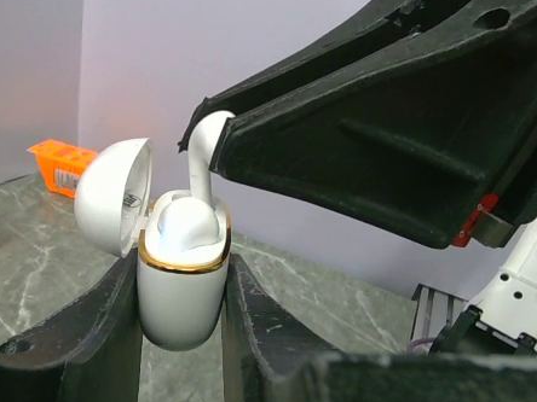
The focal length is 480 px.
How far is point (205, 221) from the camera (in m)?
0.12
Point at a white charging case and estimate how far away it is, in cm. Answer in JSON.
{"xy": [179, 285], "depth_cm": 10.9}
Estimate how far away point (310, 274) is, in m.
0.75
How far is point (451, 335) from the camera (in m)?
0.44
